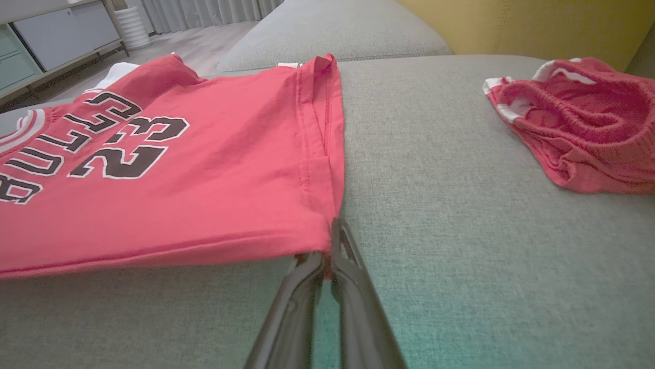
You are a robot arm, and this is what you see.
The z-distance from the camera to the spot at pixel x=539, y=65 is 13.8 in.
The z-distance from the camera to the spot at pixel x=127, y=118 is 10.5 in.
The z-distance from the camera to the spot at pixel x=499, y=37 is 19.5 in.
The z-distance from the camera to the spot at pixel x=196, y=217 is 5.7 in.
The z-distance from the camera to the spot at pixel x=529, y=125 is 7.3 in.
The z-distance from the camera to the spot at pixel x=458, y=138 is 8.1 in.
